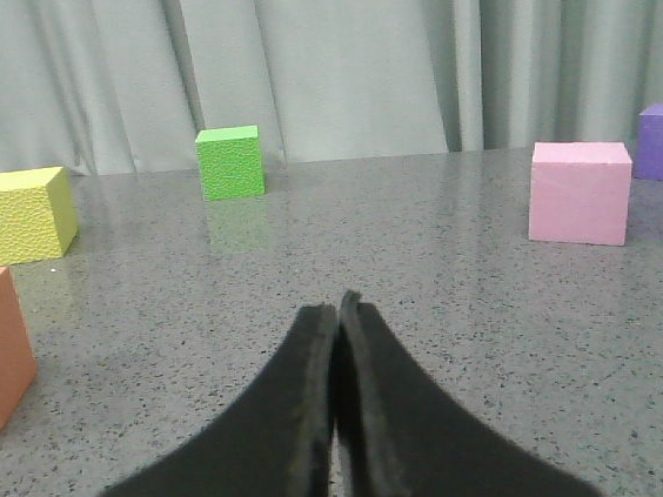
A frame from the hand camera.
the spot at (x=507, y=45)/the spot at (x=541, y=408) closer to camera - the spot at (x=541, y=408)
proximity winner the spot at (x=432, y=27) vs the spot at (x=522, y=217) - the spot at (x=522, y=217)
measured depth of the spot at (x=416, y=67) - 652 millimeters
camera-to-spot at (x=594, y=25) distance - 642 millimeters
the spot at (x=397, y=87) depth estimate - 662 millimeters
